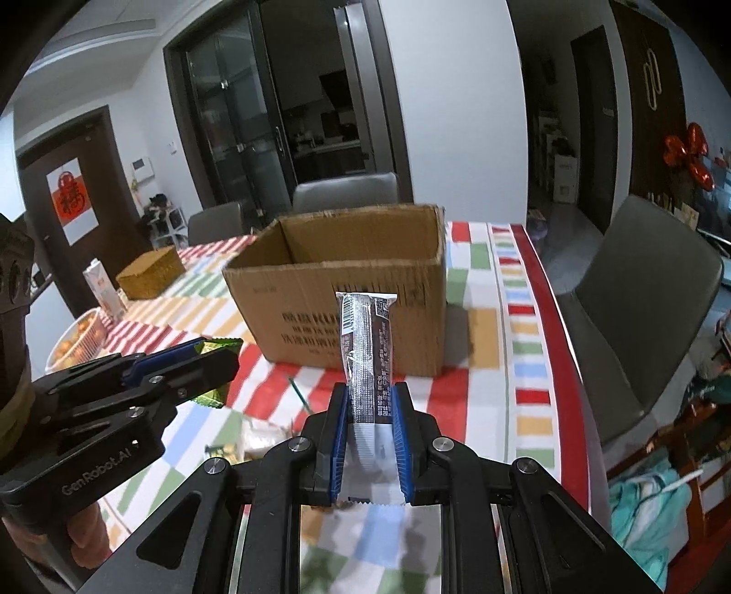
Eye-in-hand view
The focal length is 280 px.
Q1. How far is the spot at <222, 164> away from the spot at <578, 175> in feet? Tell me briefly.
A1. ~11.7 feet

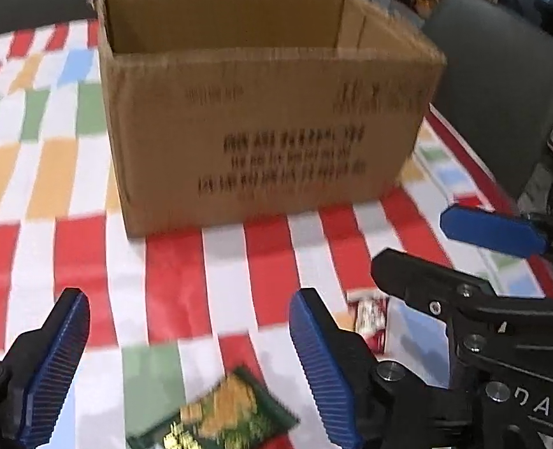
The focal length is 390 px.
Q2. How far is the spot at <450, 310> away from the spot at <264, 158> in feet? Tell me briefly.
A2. ~0.5 feet

